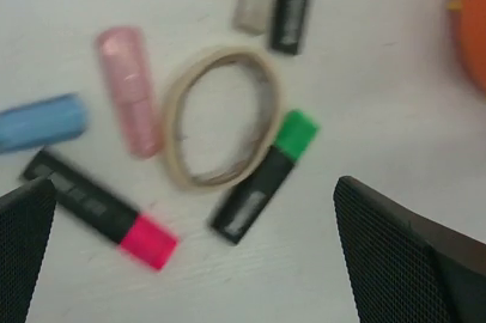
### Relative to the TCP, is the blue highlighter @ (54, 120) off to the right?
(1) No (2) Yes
(1) No

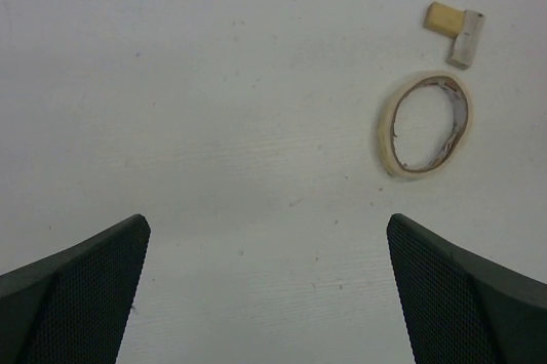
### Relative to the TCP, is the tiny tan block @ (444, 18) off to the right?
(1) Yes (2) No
(1) Yes

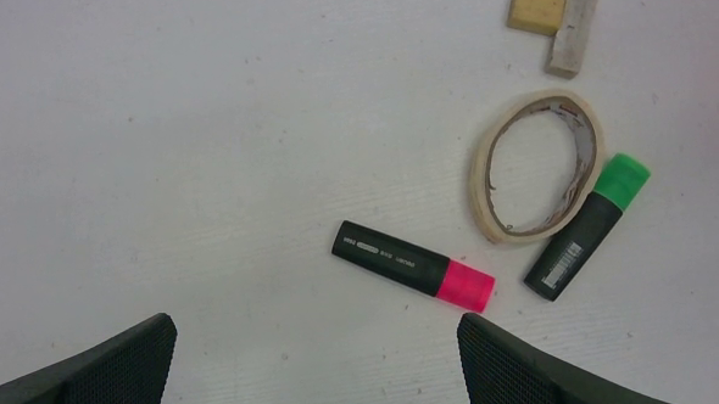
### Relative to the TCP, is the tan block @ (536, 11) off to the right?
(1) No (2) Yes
(2) Yes

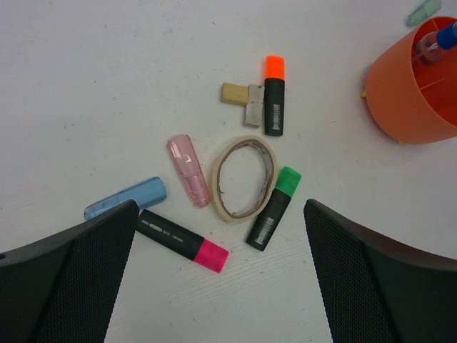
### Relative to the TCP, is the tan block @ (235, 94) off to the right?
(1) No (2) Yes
(2) Yes

